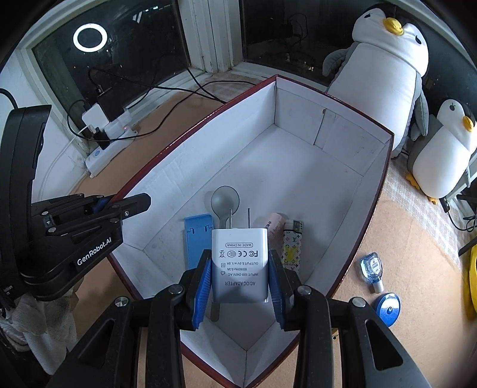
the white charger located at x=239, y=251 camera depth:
0.11 m
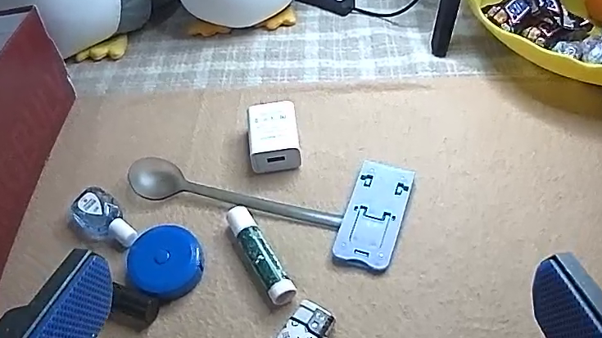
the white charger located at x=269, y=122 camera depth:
0.37 m
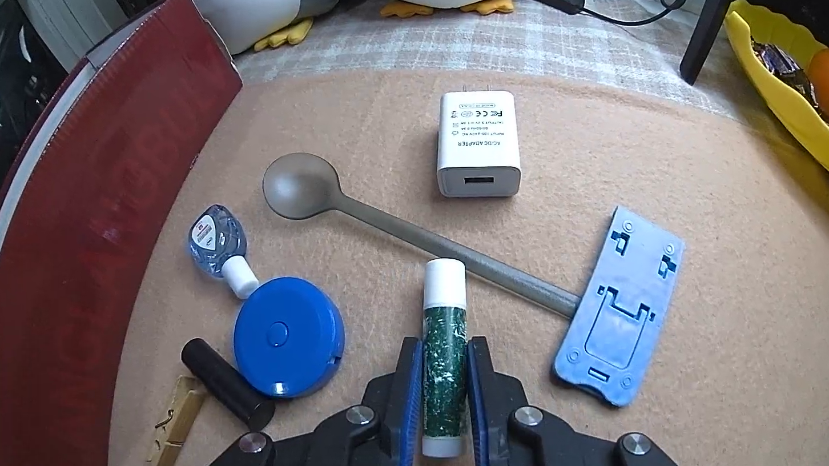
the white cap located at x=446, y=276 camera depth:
0.13 m
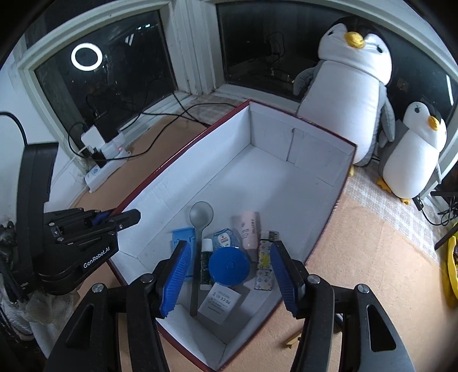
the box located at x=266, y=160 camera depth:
0.32 m
